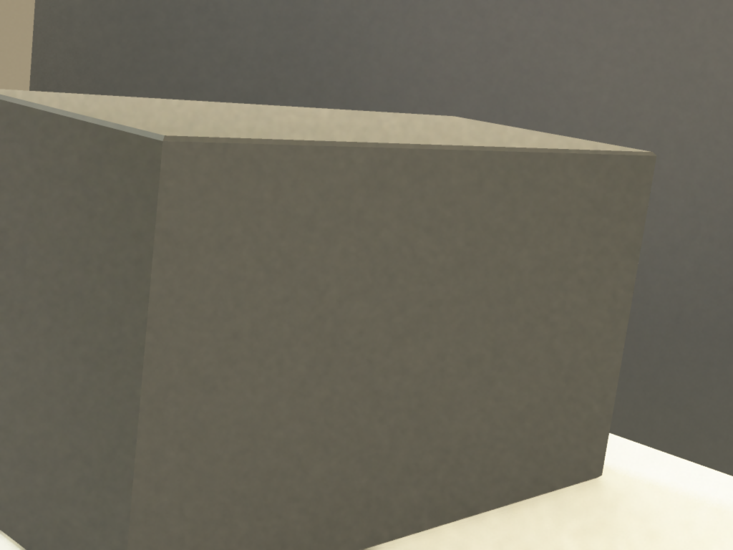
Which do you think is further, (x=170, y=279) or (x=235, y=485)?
(x=235, y=485)

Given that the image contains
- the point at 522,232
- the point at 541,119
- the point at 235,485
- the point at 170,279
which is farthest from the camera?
the point at 541,119

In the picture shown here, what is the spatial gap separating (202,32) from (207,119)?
0.488 meters

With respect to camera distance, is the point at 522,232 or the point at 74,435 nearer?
the point at 74,435

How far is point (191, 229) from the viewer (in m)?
0.194

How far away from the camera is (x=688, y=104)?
0.497 meters

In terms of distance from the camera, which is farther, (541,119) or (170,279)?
(541,119)

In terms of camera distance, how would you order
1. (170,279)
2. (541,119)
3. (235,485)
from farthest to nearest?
1. (541,119)
2. (235,485)
3. (170,279)

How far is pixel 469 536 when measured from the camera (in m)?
0.259

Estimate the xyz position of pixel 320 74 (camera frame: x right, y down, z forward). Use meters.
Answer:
(-0.025, -0.107, 0.634)

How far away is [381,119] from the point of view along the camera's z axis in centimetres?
28.2

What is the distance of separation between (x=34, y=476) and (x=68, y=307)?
3.5cm

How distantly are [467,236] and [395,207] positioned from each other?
24 millimetres

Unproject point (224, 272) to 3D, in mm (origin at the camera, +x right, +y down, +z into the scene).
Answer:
(-24, 0, 201)

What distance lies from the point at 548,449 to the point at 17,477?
0.409ft

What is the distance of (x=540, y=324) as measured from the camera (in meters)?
0.270

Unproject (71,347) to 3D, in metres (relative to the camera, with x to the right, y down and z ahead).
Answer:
(-0.052, 0.013, 0.209)

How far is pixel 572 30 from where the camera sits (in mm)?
531

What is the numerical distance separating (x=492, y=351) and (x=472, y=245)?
0.027 metres

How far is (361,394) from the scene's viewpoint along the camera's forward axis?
0.232 m

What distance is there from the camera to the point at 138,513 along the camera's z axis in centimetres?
20.0

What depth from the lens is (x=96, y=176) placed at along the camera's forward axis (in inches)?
7.89

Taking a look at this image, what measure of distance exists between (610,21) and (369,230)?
329 millimetres
